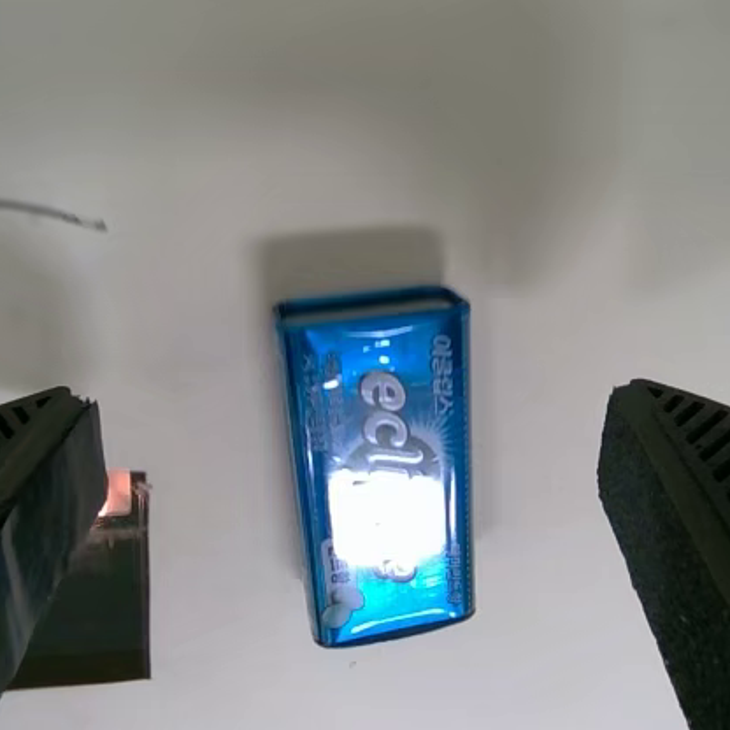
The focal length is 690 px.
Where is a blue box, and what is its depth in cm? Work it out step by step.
Location: (379, 471)
Edge pixels: (295, 476), (468, 457)
Size in pixels = √((468 − 295)² + (476 − 457)²) = 174 px
Real size ≈ 3.8 cm
Depth = focal length × real size ÷ size in pixels = 690 × 3.8 ÷ 174 = 15.1 cm
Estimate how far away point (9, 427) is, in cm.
10.1
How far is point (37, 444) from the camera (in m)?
0.098
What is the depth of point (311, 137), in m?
0.134
